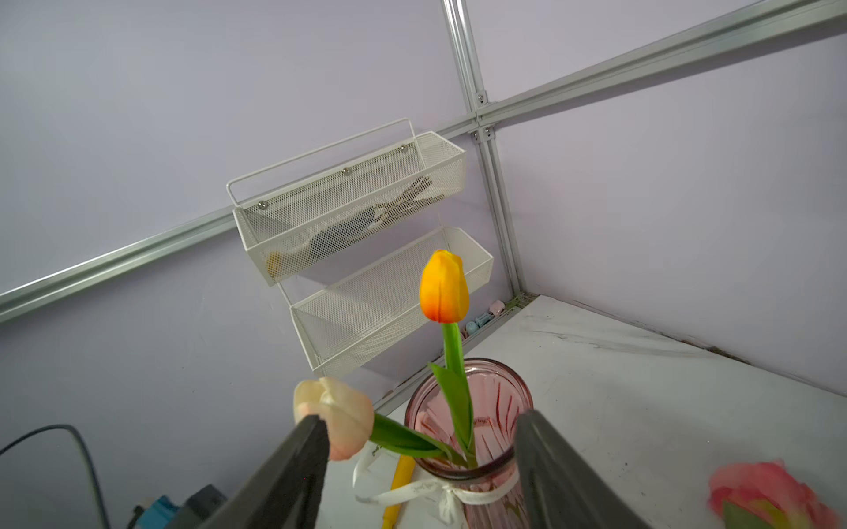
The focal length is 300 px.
### How big is the gap between the gripper tips and the white ribbon (mm)? Tell me briefly.
Distance from the fingertips to the white ribbon: 176 mm.

